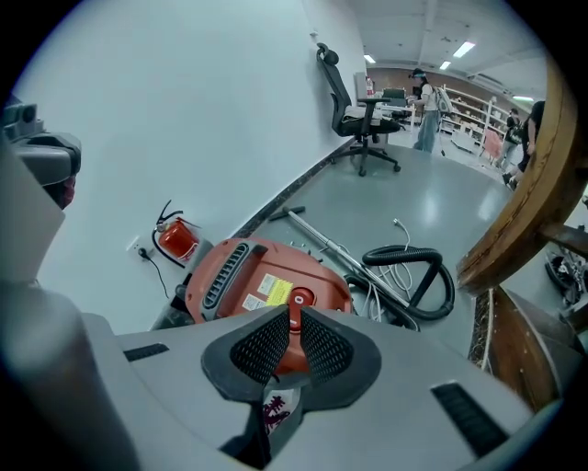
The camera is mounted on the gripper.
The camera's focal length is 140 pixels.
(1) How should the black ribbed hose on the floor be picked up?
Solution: Grip it gently around its ribbed tube and lift slowly, keeping it clear of the pale cable tangled near it.
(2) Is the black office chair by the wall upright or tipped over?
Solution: The office chair is standing upright on its base.
(3) For this image, determine the depth of the round red vacuum cleaner seen at (247, 275). Report lengths in millimetres.
Solution: 211
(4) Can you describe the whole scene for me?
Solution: This is a large indoor workspace with a smooth grey-green floor and a plain pale wall on the left, seen past the gripper's dark jaws. Cleaning equipment and a fire extinguisher are near the wall, with an office chair further along it. People and white shelves are visible in the background, and a curved wooden structure stands on the right.
(5) Which is farther from the spot the photo was taken from, the point seen at (300, 298) or point (170, 250)?
Solution: point (170, 250)
(6) More than 1500 millimetres between the camera and point (385, 201)? True or false?
Solution: False
(7) Distance between point (181, 296) and the round red vacuum cleaner seen at (247, 275) please
Report lengths in millimetres.
Solution: 154
